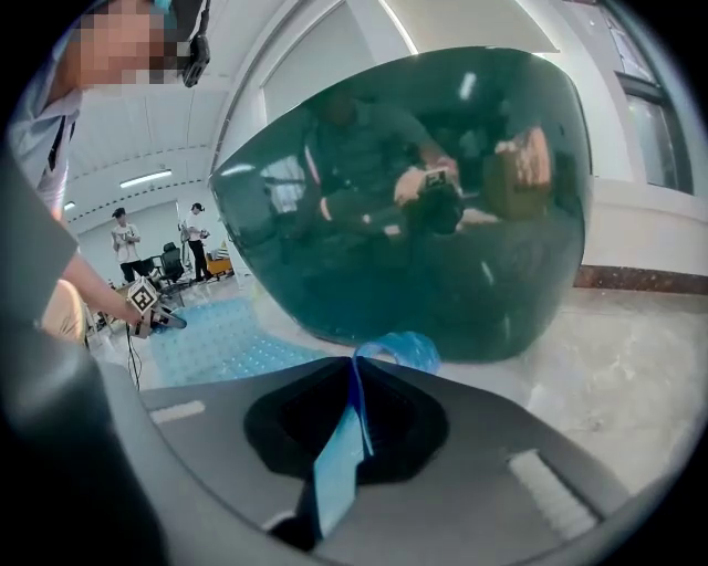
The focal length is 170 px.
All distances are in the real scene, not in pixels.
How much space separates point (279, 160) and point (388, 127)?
223mm

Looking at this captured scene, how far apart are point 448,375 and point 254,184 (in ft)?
2.036

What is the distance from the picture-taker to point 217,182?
403mm

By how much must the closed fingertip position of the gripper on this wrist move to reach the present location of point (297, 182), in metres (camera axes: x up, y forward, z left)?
(0.241, 0.187, 0.102)

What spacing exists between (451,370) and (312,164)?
0.496 m

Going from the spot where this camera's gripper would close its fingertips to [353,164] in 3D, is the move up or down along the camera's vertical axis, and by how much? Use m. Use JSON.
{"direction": "up", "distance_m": 0.234}

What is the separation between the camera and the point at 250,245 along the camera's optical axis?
0.471 m

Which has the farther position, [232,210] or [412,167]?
[232,210]

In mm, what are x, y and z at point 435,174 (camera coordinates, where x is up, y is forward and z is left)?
(145, 195, -115)

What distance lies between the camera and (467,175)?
6.91 inches

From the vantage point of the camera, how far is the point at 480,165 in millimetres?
159

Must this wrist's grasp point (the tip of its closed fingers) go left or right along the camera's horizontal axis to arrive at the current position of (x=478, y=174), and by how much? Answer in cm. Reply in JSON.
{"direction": "right", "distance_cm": 17.4}

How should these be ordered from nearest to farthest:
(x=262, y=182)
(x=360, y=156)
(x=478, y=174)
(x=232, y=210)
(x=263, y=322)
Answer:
(x=478, y=174) → (x=360, y=156) → (x=262, y=182) → (x=232, y=210) → (x=263, y=322)

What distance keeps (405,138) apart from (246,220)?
0.456 m

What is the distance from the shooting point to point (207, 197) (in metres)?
3.655

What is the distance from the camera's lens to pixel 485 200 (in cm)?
18.2

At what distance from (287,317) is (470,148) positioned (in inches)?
32.57

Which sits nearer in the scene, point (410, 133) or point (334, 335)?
point (410, 133)

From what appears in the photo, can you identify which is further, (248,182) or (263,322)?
(263,322)

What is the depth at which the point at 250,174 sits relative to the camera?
0.329 meters

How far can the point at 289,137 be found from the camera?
0.242 meters

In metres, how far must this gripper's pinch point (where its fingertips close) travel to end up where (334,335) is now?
0.390

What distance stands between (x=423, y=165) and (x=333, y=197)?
0.156m

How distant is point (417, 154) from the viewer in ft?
0.626

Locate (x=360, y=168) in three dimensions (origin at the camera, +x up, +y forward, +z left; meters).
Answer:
(0.173, 0.234, -0.012)

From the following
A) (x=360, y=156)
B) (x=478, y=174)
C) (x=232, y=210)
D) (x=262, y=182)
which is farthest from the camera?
(x=232, y=210)

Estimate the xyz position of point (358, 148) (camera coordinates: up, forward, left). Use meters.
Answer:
(0.200, 0.218, -0.010)
